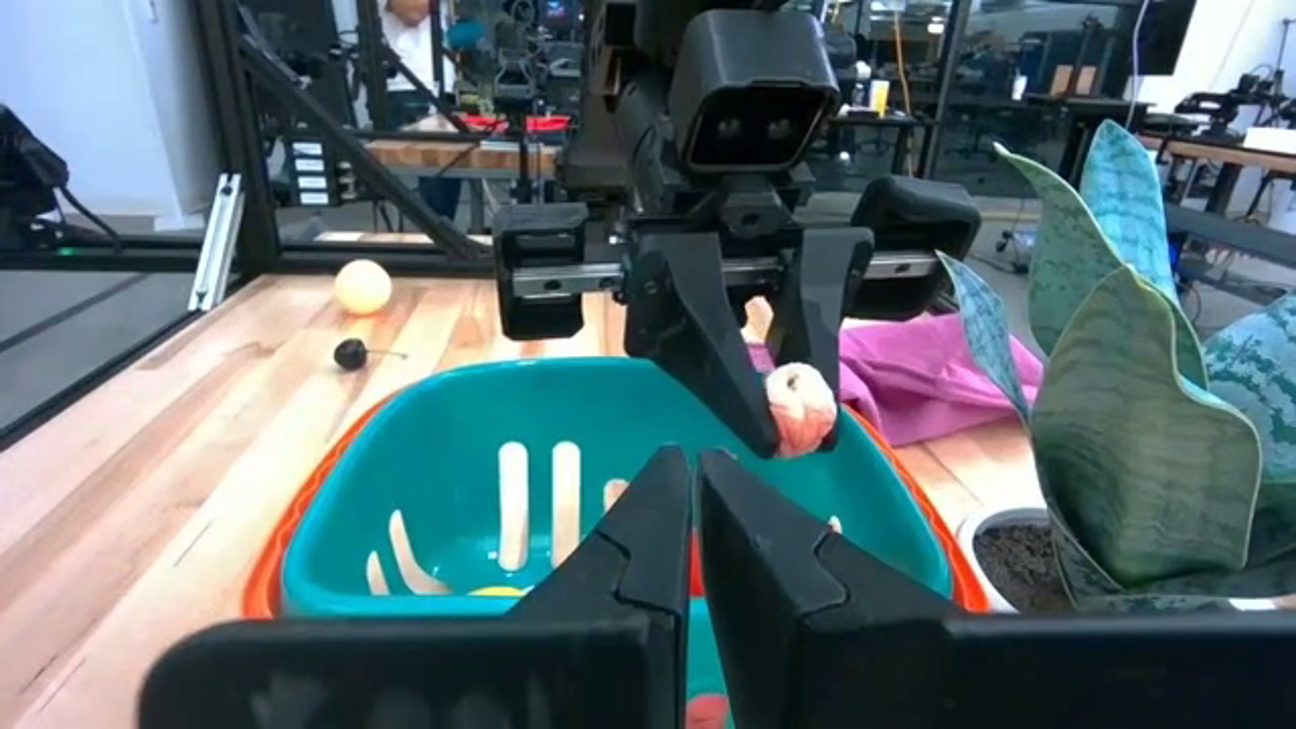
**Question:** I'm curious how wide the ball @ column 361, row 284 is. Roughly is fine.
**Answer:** ~5cm

